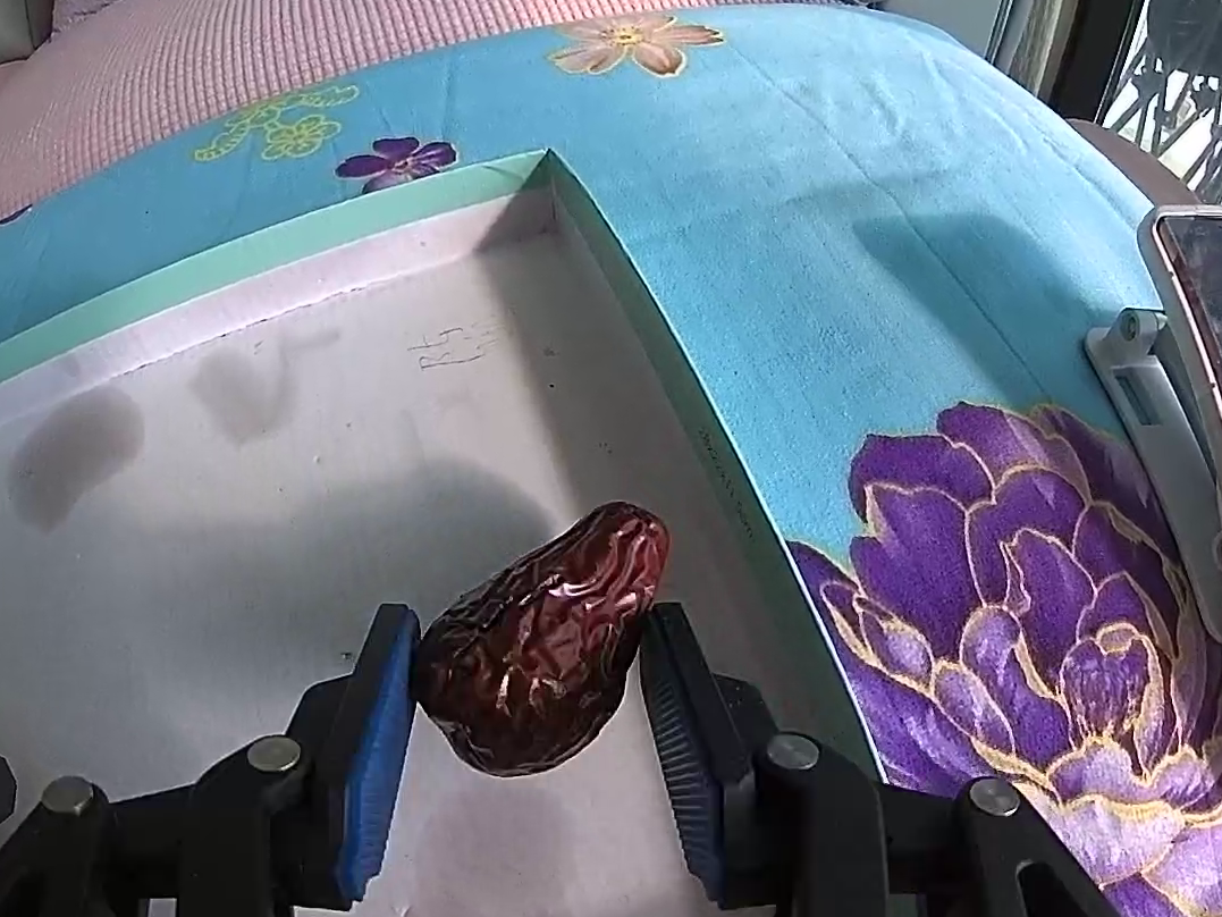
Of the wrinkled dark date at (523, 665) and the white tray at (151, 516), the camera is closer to the wrinkled dark date.
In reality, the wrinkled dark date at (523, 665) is 3.1 cm wide.
